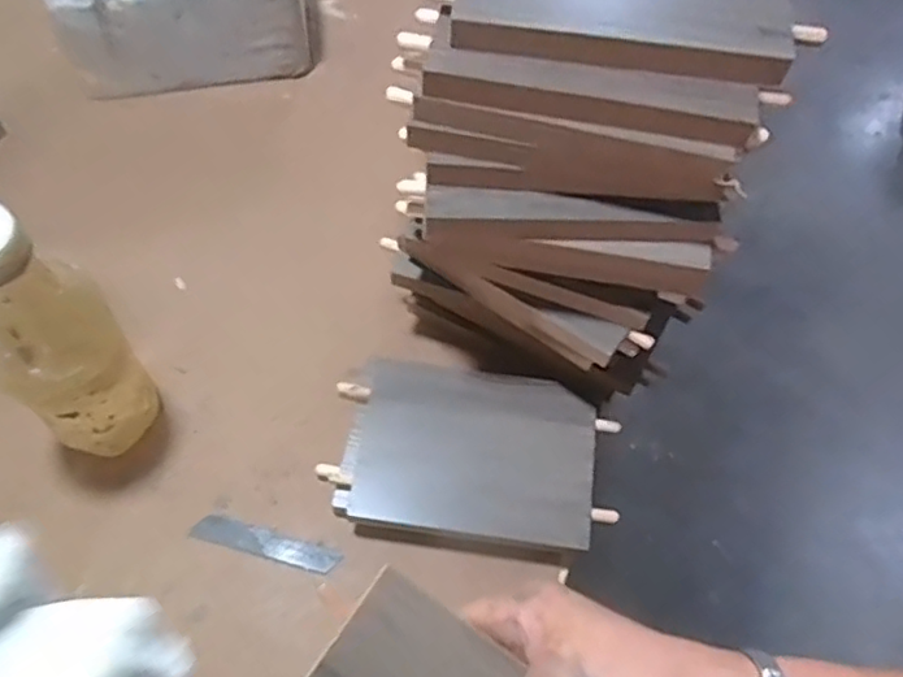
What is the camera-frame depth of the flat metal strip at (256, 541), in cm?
48.9
